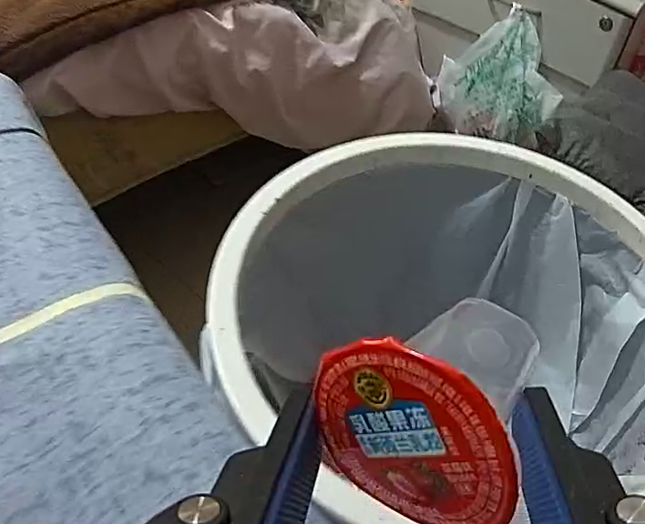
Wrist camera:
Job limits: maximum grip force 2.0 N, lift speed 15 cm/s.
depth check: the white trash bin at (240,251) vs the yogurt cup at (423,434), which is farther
The white trash bin is further.
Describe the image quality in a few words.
Slightly soft and grainy.
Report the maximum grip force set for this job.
The maximum grip force is 2.0 N.
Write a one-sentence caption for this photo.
A gripper holds a small plastic cup with a red lid over a lined white trash bin.
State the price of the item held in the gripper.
Can't tell from the photo.
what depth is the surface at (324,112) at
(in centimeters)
Roughly 85.8 centimeters from the viewpoint.
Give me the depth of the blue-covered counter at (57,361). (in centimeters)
Estimated at 19.3 centimeters.
